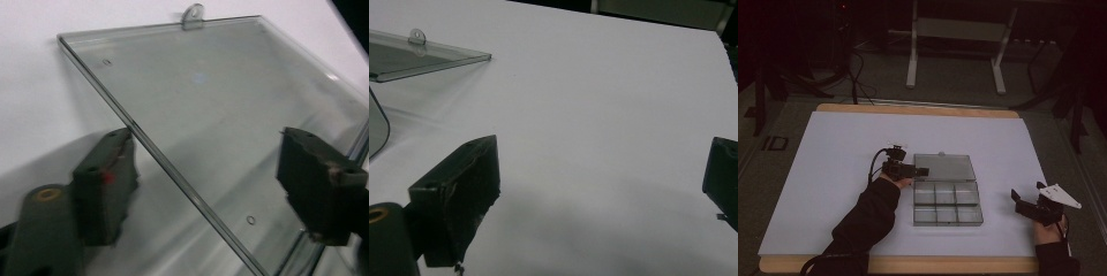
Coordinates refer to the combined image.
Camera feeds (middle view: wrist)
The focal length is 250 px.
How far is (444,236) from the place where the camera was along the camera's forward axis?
0.067m

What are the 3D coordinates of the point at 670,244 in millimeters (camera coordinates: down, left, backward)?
(55, -60, -123)

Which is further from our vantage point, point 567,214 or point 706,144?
point 706,144

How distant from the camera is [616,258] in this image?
119mm

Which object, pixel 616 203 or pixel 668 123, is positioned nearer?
pixel 616 203

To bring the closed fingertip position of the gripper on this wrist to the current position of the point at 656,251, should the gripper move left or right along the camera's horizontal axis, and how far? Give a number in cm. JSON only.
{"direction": "right", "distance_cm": 3.3}

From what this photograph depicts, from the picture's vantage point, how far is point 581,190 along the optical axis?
0.484 feet

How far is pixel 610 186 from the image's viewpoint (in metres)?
0.149

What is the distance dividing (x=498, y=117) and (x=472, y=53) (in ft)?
0.374

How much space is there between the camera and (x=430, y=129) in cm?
18.4

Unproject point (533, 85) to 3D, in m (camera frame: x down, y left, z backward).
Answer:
(-0.047, 0.018, -0.228)

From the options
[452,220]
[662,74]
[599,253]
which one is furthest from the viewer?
[662,74]

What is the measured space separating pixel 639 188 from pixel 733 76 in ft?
0.636

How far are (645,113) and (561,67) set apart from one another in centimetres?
10.0

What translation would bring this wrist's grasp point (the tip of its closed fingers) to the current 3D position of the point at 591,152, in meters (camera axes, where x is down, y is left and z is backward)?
(0.001, -0.007, -0.058)

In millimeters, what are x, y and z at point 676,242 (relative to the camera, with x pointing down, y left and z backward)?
(54, -64, -124)

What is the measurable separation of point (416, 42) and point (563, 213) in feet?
0.840

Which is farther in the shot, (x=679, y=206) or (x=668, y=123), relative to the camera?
(x=668, y=123)

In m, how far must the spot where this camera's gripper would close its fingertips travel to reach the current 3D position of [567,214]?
0.043

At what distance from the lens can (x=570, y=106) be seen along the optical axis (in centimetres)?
20.6

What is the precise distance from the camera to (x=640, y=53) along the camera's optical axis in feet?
0.923

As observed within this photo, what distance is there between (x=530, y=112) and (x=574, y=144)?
0.048 meters

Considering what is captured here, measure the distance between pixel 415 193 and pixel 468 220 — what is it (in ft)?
0.057

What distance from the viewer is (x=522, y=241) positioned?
0.126 m

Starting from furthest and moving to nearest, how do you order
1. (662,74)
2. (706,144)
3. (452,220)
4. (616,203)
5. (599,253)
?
(662,74), (706,144), (616,203), (599,253), (452,220)

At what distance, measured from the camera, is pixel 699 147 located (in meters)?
0.172

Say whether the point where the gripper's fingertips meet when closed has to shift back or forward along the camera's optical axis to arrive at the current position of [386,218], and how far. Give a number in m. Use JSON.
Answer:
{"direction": "back", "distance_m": 0.050}
